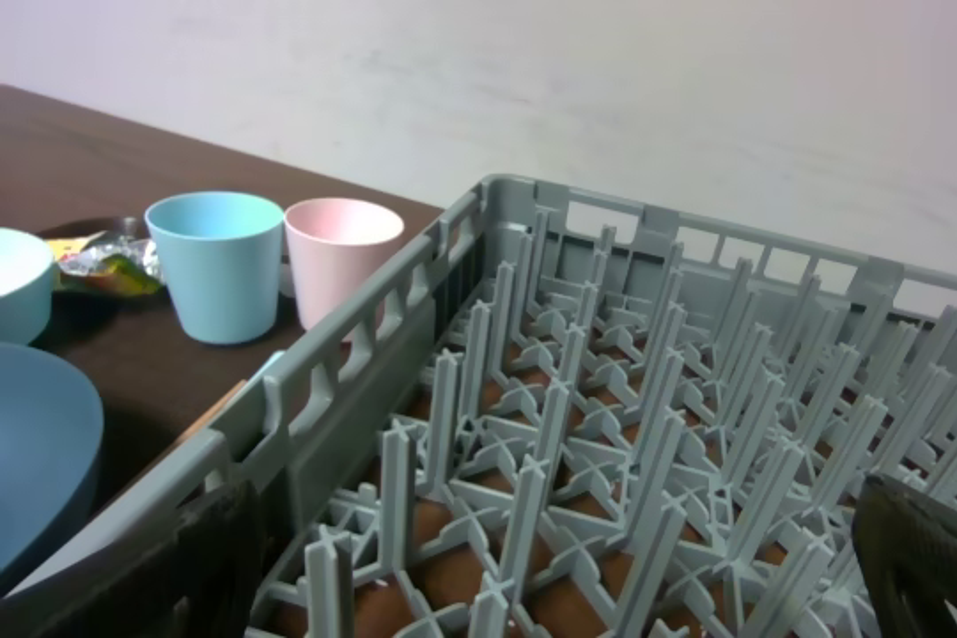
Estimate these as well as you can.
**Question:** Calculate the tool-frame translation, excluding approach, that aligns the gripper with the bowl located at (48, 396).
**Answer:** It's 24.0 cm left and 7.3 cm down in the gripper's frame.

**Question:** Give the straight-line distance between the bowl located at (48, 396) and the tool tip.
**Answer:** Looks like 29.4 cm.

